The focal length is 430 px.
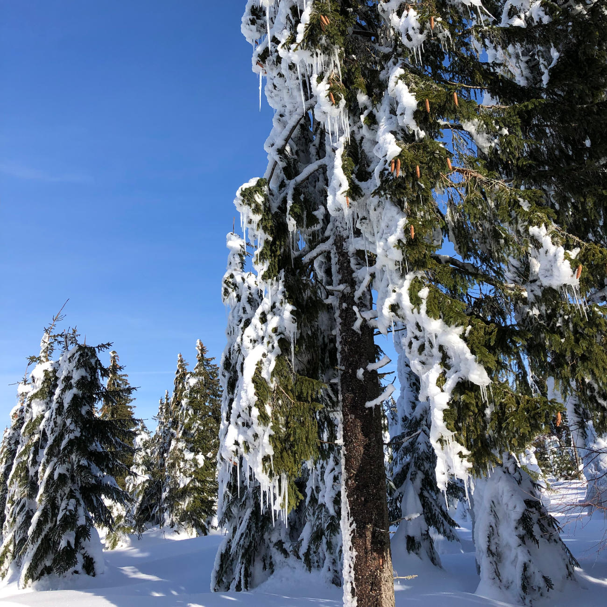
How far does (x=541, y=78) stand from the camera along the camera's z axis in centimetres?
837

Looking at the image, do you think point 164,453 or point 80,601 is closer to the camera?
point 80,601

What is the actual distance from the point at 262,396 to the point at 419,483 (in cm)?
841

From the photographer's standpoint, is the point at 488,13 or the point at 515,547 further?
the point at 515,547

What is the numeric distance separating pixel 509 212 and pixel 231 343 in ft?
25.2

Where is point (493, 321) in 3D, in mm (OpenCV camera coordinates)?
(2138, 208, 4879)

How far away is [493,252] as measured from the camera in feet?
17.4

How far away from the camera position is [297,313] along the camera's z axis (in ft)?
19.2

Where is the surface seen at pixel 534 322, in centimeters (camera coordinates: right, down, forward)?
(256, 21, 480)

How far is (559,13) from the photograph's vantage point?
6.44 metres

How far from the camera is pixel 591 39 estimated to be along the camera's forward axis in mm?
6121

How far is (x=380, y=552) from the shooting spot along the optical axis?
16.3 ft

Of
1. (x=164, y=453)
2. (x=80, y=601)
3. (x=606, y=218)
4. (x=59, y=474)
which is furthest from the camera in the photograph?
(x=164, y=453)

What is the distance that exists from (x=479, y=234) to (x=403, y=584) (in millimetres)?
8854

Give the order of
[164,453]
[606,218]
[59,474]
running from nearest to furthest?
[606,218] < [59,474] < [164,453]

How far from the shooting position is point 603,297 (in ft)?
21.9

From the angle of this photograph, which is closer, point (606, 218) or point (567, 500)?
point (606, 218)

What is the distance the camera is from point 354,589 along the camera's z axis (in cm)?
493

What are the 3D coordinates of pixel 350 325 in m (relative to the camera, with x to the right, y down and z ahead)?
(0.64, 0.30, 5.87)

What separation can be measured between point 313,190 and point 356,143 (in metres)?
1.40

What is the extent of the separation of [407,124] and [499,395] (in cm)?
312

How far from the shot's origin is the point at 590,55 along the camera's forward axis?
20.8ft

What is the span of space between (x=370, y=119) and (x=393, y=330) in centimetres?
275
